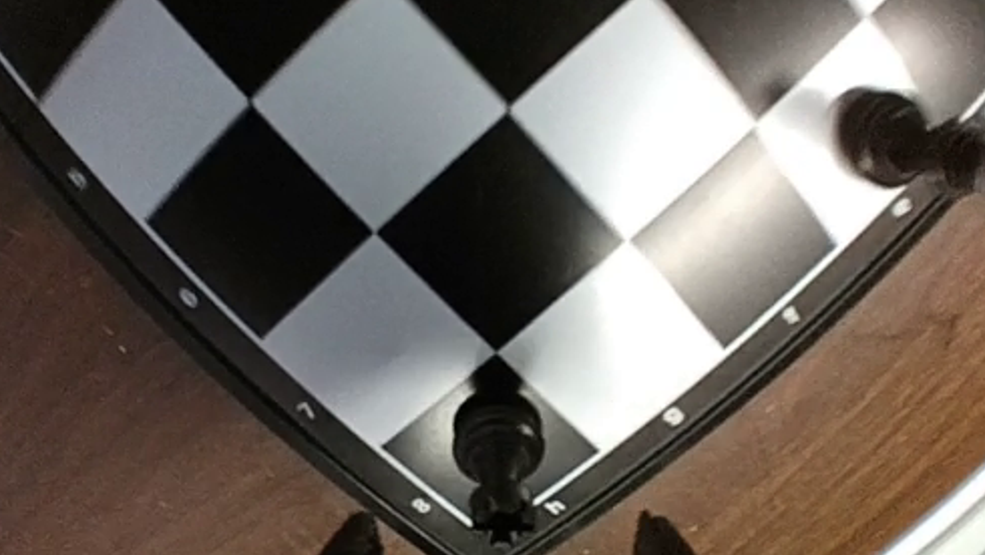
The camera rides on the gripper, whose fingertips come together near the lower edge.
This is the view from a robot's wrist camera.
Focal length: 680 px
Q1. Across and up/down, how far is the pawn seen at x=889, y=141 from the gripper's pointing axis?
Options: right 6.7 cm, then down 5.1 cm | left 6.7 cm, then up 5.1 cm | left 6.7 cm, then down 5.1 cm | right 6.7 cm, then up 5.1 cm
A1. right 6.7 cm, then up 5.1 cm

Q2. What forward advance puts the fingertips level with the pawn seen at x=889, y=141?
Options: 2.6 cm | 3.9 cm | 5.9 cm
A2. 3.9 cm

